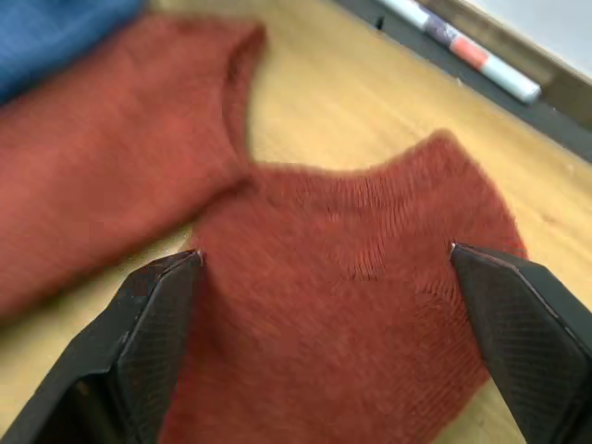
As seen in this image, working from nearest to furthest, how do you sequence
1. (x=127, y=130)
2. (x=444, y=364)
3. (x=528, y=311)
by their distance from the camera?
(x=528, y=311), (x=444, y=364), (x=127, y=130)

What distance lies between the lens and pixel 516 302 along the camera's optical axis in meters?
0.073

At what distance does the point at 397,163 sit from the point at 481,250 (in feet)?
0.157

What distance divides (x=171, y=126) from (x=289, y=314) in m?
0.082

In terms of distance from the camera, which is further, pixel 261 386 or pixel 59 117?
pixel 59 117

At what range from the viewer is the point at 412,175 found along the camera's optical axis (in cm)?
12.6

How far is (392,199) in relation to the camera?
121 mm

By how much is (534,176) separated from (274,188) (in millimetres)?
95

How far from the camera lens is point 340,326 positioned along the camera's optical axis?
3.98 inches

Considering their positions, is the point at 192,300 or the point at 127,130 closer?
the point at 192,300

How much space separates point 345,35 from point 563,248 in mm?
123

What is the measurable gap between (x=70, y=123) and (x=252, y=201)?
2.98 inches

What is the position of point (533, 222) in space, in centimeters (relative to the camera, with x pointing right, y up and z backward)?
(8.2, -0.1, -12.3)

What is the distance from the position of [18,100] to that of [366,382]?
0.158 meters

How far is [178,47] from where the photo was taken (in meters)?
0.151

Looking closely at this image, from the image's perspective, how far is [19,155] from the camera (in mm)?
128

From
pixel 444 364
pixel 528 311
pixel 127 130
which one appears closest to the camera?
pixel 528 311

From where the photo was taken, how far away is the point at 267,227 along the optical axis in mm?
119

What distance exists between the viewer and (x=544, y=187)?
0.129 m

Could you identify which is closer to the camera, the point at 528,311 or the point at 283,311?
the point at 528,311

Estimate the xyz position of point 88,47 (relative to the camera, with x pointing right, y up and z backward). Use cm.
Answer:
(-8.4, 7.0, -14.4)

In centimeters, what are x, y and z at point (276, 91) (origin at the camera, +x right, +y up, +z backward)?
(-0.8, 5.4, -15.1)

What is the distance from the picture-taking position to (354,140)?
0.140m
